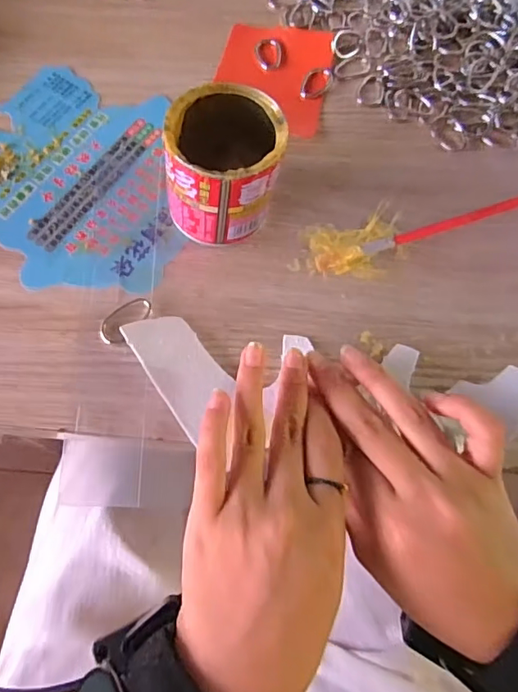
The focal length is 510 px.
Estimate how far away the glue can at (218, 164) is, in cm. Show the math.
Edges: (220, 82), (220, 245)
Physical size ≈ 9.3 cm
Apparent size = 245 − 82 = 163 px
Distance from the camera = focal length × physical size / apparent size = 510 × 9.3 / 163 = 29.1 cm
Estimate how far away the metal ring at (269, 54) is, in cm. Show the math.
Edges: (269, 38), (269, 71)
Physical size ≈ 2.4 cm
Apparent size = 71 − 38 = 33 px
Distance from the camera = focal length × physical size / apparent size = 510 × 2.4 / 33 = 37.1 cm
